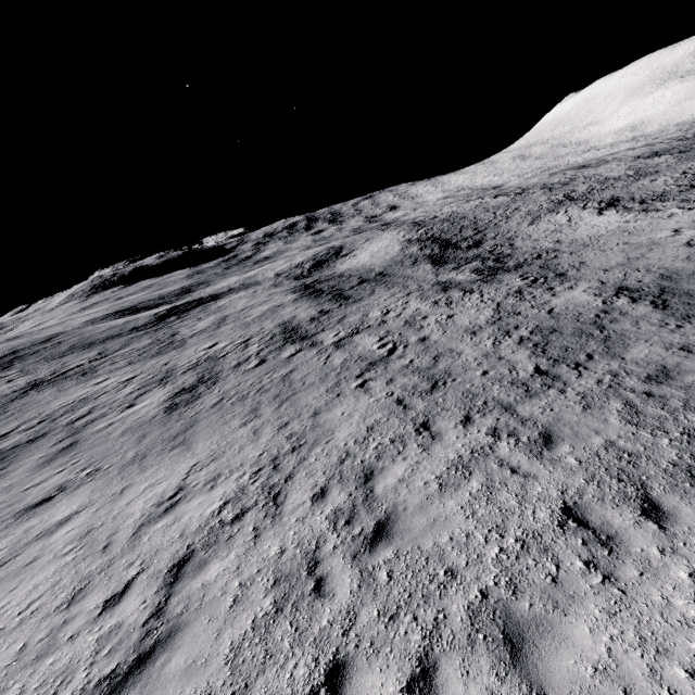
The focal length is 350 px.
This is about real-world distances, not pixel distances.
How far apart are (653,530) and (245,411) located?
40.0 ft

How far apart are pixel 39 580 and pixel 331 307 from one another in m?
22.2

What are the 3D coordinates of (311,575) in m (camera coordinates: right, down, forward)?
(-0.60, 3.74, 5.71)

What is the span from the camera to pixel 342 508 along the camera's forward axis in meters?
7.07

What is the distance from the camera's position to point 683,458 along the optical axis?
5.94 m

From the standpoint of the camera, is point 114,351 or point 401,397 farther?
point 114,351

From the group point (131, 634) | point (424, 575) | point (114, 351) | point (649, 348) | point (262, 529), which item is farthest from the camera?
point (114, 351)

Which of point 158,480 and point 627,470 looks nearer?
point 627,470

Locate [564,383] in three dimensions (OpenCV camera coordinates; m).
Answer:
(5.92, 0.99, 9.49)

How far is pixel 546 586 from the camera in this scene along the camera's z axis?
450 cm

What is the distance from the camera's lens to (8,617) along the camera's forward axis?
22.3ft

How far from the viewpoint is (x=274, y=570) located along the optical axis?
602 cm

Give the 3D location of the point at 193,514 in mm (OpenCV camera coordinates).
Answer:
(-3672, 3984, 8305)

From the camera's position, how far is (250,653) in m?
4.75

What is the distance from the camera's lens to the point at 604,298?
50.4 ft

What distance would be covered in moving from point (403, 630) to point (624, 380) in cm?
821

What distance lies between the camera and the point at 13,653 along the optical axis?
5953 millimetres

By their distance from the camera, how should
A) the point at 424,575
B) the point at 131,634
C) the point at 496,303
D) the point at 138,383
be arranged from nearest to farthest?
the point at 424,575, the point at 131,634, the point at 496,303, the point at 138,383

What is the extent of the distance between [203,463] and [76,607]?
441cm

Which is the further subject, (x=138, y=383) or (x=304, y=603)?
(x=138, y=383)

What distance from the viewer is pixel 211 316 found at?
36938mm

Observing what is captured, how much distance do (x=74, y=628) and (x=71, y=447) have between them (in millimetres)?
11598

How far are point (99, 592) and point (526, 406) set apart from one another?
10.2 meters
